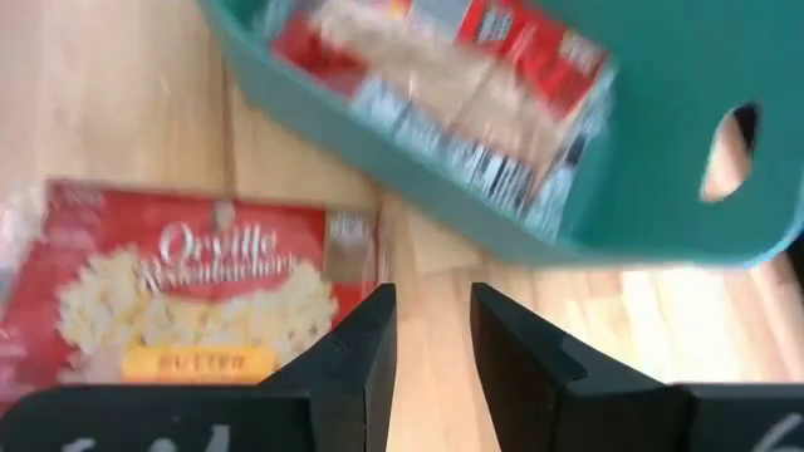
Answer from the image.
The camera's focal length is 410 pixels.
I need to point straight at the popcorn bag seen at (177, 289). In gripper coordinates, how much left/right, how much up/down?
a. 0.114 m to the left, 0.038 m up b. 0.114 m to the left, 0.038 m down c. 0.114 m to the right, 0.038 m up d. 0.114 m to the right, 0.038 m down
b.
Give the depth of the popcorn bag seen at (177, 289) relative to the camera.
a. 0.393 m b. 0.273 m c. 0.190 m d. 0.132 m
c.
